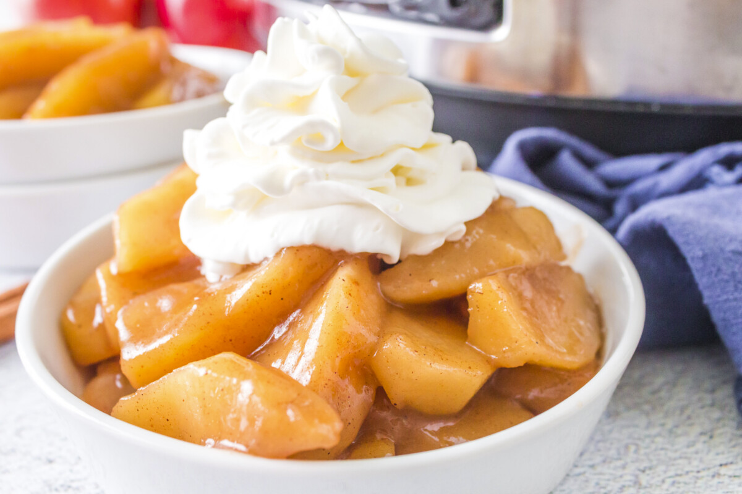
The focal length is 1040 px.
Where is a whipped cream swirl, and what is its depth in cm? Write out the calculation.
Position in the image: (327, 155)
Endpoints: (189, 163), (470, 148)
Size in the image = √((470 − 189)² + (163 − 148)²) = 281 px
True size ≈ 6.1 cm
Distance from the camera = focal length × true size ÷ size in the image = 1040 × 6.1 ÷ 281 = 22.6 cm
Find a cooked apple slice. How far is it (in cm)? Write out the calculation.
Position in the image: (234, 408)
Endpoints: (122, 399), (341, 423)
Size in the image = √((341 − 122)² + (423 − 399)²) = 220 px
True size ≈ 3.9 cm
Distance from the camera = focal length × true size ÷ size in the image = 1040 × 3.9 ÷ 220 = 18.4 cm
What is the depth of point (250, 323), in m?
0.21
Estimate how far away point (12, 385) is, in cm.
26.6
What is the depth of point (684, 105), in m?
0.29
